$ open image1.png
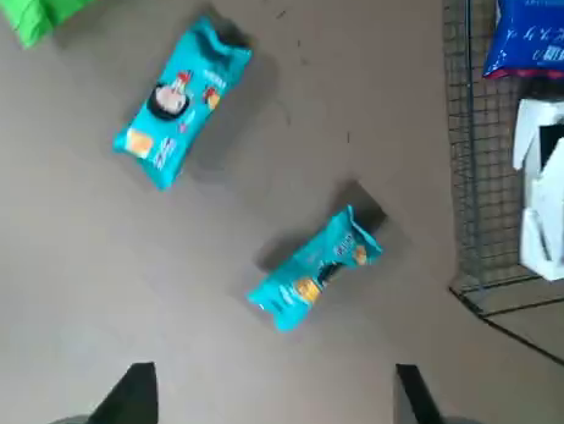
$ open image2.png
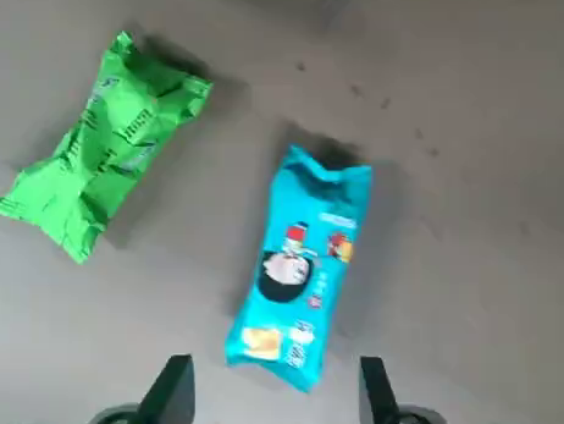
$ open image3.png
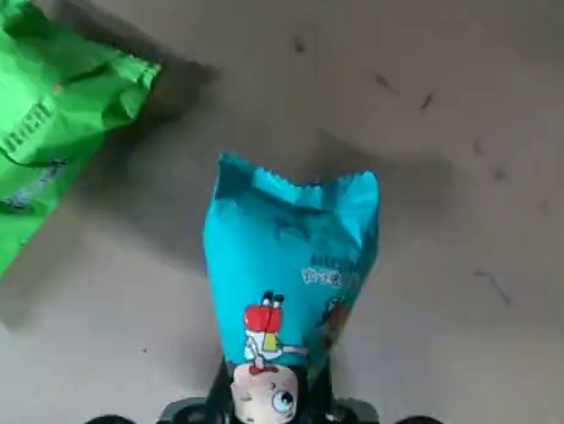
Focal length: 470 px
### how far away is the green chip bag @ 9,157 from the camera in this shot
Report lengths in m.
0.148 metres

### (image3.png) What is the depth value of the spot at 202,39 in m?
0.183 metres

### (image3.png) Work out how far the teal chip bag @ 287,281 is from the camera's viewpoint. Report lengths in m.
0.117 metres

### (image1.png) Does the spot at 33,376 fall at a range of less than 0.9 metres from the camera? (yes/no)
Yes

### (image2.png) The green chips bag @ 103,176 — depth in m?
0.249 metres

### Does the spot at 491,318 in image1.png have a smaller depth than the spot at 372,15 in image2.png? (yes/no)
No

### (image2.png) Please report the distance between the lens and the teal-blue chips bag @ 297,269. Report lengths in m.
0.255 metres

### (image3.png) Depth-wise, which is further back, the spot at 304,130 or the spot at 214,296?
The spot at 304,130

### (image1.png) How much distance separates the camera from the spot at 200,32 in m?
0.368 metres

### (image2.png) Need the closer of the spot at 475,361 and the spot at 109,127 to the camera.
The spot at 109,127

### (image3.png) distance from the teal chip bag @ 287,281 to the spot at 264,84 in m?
0.095 metres

